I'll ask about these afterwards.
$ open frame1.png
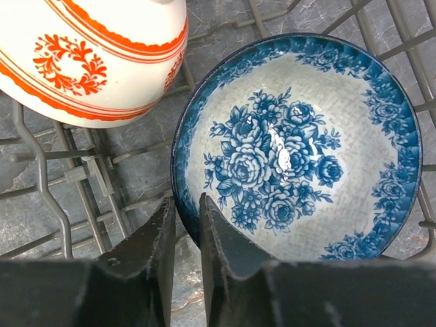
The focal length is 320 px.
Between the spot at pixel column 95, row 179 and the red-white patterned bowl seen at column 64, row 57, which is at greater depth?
spot at pixel column 95, row 179

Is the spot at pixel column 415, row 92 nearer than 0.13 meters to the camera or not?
No

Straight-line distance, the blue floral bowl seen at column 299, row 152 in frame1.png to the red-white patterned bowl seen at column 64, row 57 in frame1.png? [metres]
0.130

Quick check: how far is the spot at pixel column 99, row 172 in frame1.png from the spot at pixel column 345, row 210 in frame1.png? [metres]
0.139

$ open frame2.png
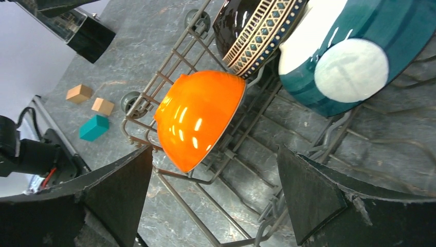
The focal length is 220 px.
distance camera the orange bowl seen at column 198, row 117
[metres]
0.190

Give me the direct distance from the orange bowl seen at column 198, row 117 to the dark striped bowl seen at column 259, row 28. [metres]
0.094

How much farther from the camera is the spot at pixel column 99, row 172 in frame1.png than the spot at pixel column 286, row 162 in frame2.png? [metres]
0.048

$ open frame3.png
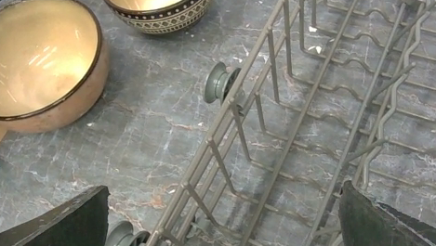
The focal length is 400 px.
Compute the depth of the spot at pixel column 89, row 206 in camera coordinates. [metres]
0.126

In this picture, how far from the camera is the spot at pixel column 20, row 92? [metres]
0.380

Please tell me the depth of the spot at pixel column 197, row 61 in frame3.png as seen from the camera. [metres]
0.391

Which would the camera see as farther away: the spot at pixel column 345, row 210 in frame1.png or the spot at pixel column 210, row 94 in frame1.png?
spot at pixel column 345, row 210 in frame1.png

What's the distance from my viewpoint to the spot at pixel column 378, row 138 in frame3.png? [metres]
0.314

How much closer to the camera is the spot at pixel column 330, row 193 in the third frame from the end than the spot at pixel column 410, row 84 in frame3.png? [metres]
0.150

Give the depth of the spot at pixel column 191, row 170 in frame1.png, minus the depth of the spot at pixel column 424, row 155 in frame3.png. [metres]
-0.147

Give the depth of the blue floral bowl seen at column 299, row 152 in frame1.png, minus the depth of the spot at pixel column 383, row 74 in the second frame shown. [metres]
0.050

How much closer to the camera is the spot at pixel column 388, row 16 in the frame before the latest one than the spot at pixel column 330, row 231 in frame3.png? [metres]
0.156

